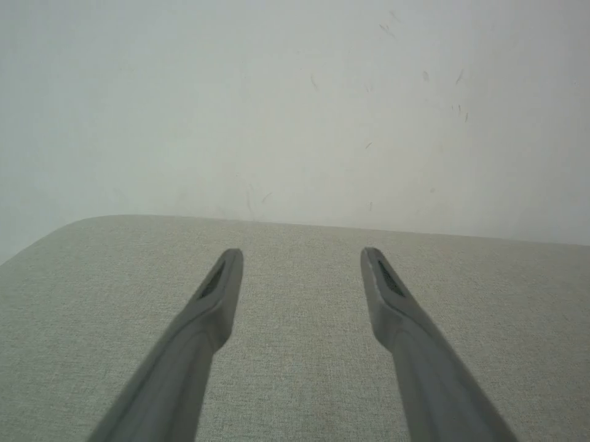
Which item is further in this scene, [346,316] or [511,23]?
[511,23]

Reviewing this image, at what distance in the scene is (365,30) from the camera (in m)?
0.49

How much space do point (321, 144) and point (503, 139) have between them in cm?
36.3

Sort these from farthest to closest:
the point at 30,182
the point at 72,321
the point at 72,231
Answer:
the point at 30,182 → the point at 72,231 → the point at 72,321

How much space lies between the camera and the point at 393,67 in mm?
520

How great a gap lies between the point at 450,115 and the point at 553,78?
20.0 centimetres

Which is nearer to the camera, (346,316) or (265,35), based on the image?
(346,316)

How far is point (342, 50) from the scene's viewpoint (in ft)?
1.68

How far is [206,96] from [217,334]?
560 millimetres

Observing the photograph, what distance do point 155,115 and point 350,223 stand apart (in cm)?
44.7

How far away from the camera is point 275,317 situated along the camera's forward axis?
11.57 inches

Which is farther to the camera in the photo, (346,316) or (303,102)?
(303,102)

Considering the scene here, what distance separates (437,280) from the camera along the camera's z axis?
1.158 feet

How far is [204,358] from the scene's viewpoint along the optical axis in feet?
0.24

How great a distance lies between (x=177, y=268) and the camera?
368 millimetres

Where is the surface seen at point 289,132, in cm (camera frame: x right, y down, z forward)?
(-1.0, -17.2, 58.2)

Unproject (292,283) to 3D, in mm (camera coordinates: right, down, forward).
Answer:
(-2, 70, 343)

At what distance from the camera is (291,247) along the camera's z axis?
420 mm

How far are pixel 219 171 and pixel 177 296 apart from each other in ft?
1.16

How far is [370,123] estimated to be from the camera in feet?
1.86

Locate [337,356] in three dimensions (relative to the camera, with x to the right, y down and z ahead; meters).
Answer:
(0.035, 0.114, 0.255)

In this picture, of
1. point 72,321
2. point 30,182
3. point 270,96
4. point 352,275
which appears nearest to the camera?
point 72,321

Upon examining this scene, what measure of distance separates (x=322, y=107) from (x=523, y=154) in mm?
425
